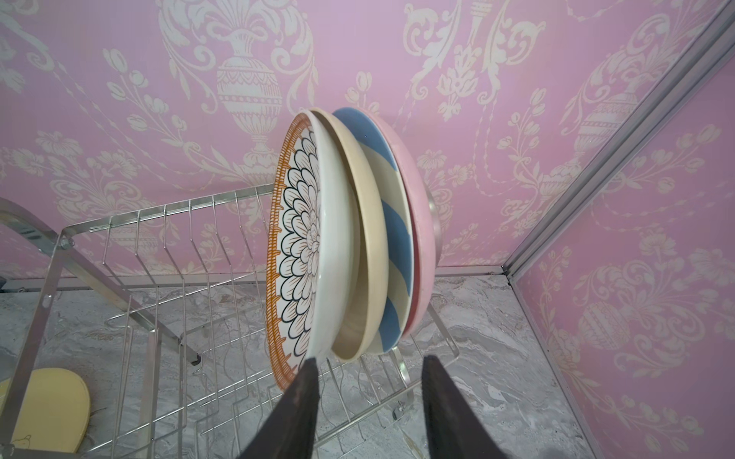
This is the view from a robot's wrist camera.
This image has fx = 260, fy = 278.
How far is the beige plate @ (365, 246) from the end of the gripper fingers? Measure in millimetres.
Answer:
64
How far is the pink plate @ (425, 230) from the end of the gripper fingers? Measure in millimetres.
Answer:
84
